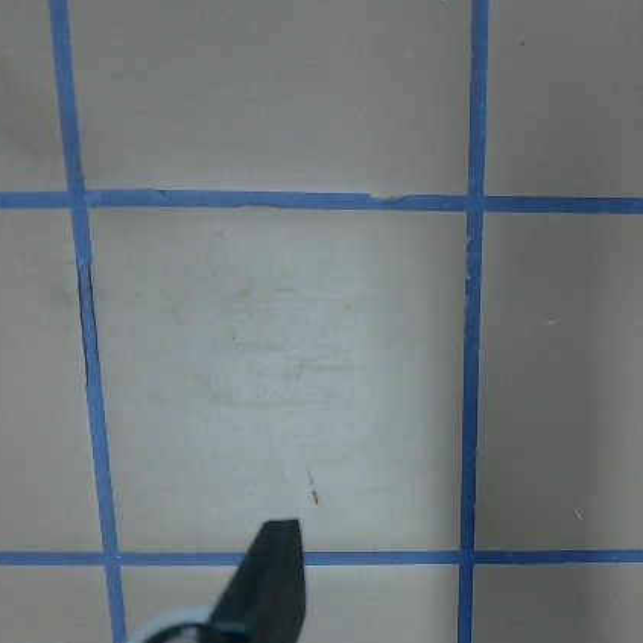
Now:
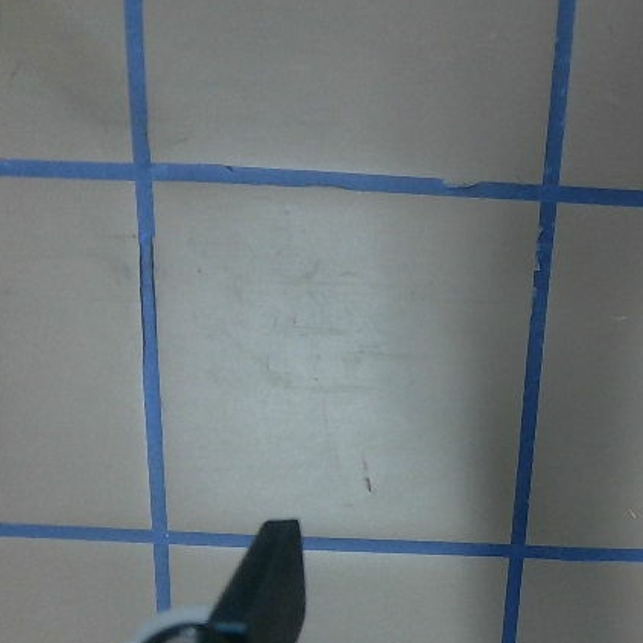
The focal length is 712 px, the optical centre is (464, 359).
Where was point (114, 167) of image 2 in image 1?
[50, 196]
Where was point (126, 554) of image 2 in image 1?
[78, 577]
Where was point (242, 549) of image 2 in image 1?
[193, 568]
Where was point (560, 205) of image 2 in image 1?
[486, 215]
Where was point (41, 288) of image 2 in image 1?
out of view
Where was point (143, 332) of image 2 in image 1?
[85, 356]
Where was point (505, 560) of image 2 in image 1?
[455, 567]
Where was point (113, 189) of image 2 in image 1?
[49, 217]
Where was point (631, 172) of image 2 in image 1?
[553, 180]
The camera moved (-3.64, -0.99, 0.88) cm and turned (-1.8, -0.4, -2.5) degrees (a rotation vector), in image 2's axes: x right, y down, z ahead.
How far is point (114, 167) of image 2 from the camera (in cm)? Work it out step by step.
Same point in image 1: (50, 196)
Lens distortion: small
Without the rotation = (50, 196) rotated by (1.8, 0.4, 2.5) degrees = (61, 155)
Shift in x = 61 - 114 = -53 px
Pixels from centre = 61 - 464 = -403 px
Depth = (focal length * move right - pixels from centre * move ahead) / shift = (712 * (-3.64) - (-403) * 0.88) / (-53) = (-2591.68 - (-354.64)) / (-53) = -2237.04 / (-53) = 42.2 cm
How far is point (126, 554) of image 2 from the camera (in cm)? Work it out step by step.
Same point in image 1: (78, 577)
Lens distortion: small
Without the rotation = (78, 577) rotated by (1.8, 0.4, 2.5) degrees = (79, 535)
Shift in x = 79 - 126 = -47 px
Pixels from centre = 79 - 464 = -385 px
Depth = (focal length * move right - pixels from centre * move ahead) / shift = (712 * (-3.64) - (-385) * 0.88) / (-47) = (-2591.68 - (-338.8)) / (-47) = -2252.88 / (-47) = 47.9 cm
